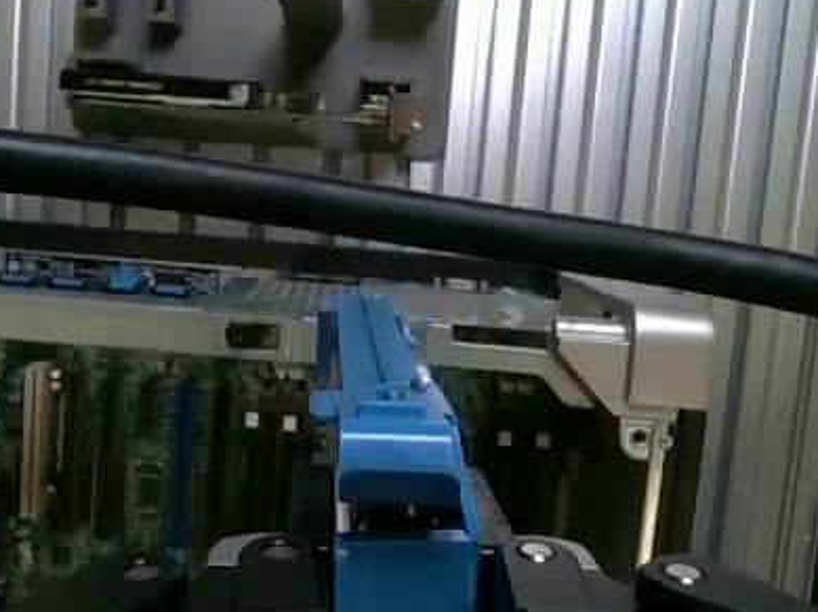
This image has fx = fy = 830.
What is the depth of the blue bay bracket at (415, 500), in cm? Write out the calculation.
Actual size ≈ 1.9 cm
Opposite edges: (338, 509), (472, 494)
Size in pixels = √((472 − 338)² + (509 − 494)²) = 135 px
Distance = focal length × actual size / size in pixels = 830 × 1.9 / 135 = 11.7 cm
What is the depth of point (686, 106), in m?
0.456
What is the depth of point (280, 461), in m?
0.462
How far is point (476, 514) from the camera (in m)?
0.129
